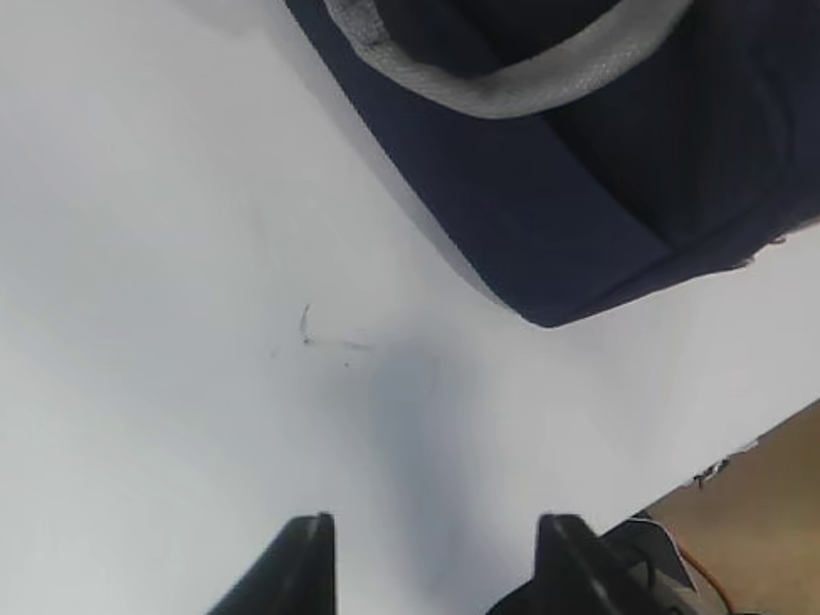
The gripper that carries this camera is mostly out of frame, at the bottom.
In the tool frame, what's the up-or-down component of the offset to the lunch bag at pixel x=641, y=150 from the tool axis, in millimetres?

45 up

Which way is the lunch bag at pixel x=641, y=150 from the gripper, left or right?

right

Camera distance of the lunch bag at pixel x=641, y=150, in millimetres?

248

